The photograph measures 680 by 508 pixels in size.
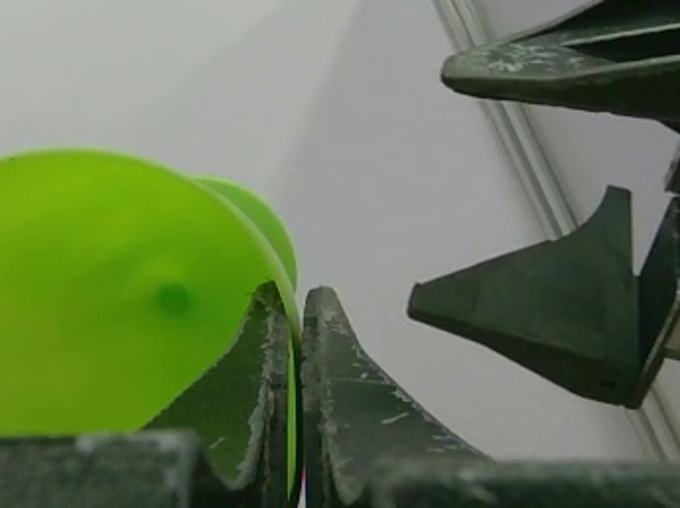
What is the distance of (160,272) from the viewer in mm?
159

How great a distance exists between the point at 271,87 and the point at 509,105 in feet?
0.953

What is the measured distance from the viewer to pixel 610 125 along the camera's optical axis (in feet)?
2.542

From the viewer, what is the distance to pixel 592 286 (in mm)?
284

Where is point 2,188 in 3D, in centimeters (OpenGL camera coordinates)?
(-5.7, 1.1, -12.7)

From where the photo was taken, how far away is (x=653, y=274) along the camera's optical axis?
26.3cm

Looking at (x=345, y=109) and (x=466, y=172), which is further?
(x=466, y=172)

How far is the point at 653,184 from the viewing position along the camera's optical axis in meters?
0.757

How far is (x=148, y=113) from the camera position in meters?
0.590

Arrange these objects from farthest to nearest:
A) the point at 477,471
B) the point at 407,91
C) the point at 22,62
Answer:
the point at 407,91 → the point at 22,62 → the point at 477,471

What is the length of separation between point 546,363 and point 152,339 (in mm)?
150

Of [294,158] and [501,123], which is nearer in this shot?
[294,158]

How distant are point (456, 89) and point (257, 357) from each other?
0.119 metres

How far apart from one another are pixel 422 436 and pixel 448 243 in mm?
667

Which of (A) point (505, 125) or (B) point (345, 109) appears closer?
(B) point (345, 109)

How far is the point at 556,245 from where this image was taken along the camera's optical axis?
299 millimetres

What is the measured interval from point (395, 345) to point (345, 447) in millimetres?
597

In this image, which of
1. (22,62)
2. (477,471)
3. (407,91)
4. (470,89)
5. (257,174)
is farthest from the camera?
(407,91)

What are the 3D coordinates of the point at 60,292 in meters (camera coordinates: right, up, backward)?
(-0.055, -0.007, -0.149)

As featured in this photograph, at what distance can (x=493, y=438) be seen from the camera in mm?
705

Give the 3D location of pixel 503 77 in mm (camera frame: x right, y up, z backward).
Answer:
(42, 45, -196)

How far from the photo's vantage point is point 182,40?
62.8 centimetres

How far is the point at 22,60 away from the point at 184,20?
14.9cm
